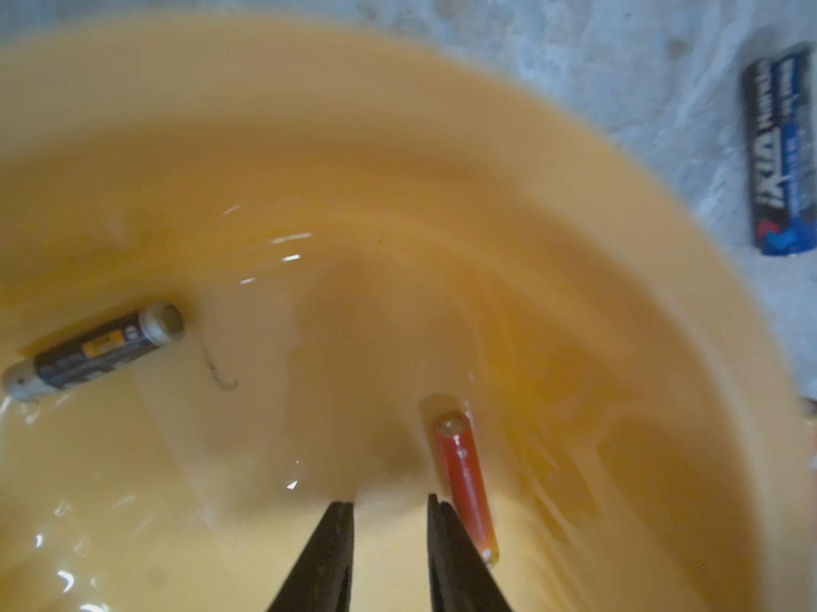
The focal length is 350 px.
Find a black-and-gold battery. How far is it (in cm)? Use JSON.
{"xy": [135, 334], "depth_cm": 7.3}
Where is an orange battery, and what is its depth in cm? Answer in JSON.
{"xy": [452, 426], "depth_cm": 8.6}
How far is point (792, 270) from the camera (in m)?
0.09
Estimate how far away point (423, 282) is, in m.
0.08
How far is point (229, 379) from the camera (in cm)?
8.2
